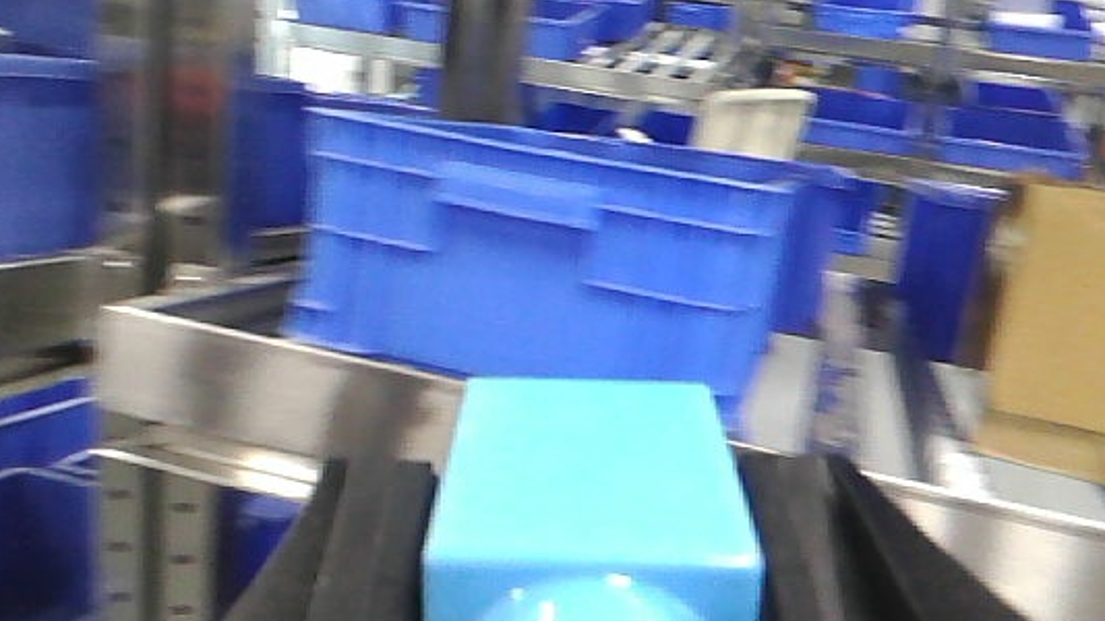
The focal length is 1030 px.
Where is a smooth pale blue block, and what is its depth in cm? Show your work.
Position in the image: (574, 479)
Opposite edges: (429, 531), (754, 531)
Size in the image = 754 - 429 = 325 px
True size: about 3.0 cm
Depth = focal length * true size / size in the image = 1030 * 3.0 / 325 = 9.5 cm
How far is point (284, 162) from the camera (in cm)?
110.8
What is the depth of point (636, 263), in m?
0.658
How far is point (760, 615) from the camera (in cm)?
9.5
